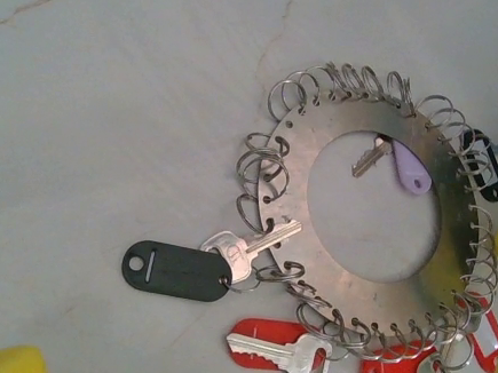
The longest side of the black-tagged key at <155, 267> is approximately 1.9 inches.
The camera is separated from the black-tagged key at <155, 267> by 7.6 inches.
The black-tagged key at <155, 267> has a width of 0.8 inches.
